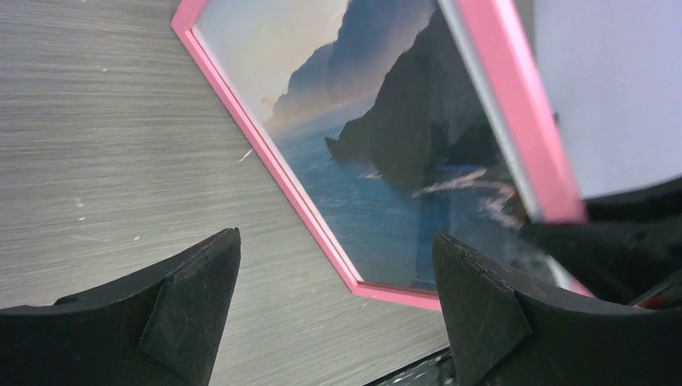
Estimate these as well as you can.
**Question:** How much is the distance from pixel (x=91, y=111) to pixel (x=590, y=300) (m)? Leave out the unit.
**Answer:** 0.449

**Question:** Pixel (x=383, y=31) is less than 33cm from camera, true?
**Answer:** Yep

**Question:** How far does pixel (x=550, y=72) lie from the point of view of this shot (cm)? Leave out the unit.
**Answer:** 78.8

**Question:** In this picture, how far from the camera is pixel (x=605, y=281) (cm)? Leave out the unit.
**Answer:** 23.0

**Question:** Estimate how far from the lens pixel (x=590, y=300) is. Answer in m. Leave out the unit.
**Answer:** 0.079

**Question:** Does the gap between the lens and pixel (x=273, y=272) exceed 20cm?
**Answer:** Yep

